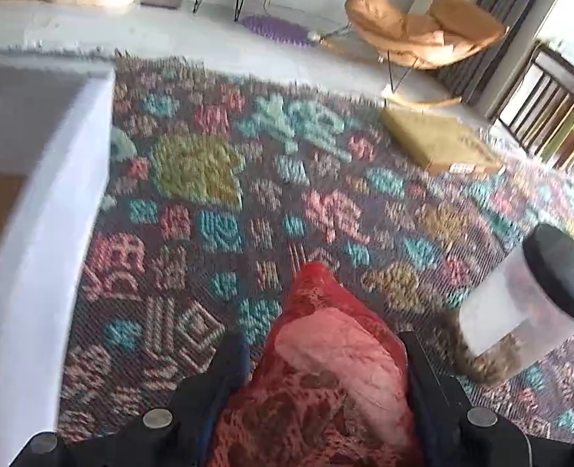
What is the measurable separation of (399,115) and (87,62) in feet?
1.434

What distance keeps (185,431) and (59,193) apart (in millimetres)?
149

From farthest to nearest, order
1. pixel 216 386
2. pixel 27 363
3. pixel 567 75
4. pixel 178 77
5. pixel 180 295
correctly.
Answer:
pixel 567 75, pixel 178 77, pixel 180 295, pixel 27 363, pixel 216 386

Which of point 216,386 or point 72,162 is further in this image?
point 72,162

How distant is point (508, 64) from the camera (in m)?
2.167

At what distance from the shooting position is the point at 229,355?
0.333ft

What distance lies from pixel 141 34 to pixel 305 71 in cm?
87.3

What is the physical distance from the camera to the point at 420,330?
315mm

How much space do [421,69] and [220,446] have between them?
2.952 m

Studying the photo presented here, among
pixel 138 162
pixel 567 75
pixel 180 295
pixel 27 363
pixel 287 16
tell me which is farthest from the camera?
pixel 287 16

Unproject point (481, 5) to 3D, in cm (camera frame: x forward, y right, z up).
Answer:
(219.4, 131.6, 160.1)

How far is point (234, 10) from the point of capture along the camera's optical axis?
7.648 feet

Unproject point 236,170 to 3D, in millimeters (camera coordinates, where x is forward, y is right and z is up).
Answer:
(381, -50, 61)

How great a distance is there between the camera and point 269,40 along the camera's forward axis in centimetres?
209.5

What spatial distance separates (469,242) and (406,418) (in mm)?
389

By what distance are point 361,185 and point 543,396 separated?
0.294 metres

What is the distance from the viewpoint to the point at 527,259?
0.236 m

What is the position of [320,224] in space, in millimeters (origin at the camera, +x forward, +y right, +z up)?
(365, 31, 9)

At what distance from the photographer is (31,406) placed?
5.50 inches

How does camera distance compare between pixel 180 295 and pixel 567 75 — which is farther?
pixel 567 75

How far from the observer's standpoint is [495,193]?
537mm

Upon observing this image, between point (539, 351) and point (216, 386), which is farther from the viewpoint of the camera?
point (539, 351)

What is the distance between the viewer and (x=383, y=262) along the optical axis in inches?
14.02
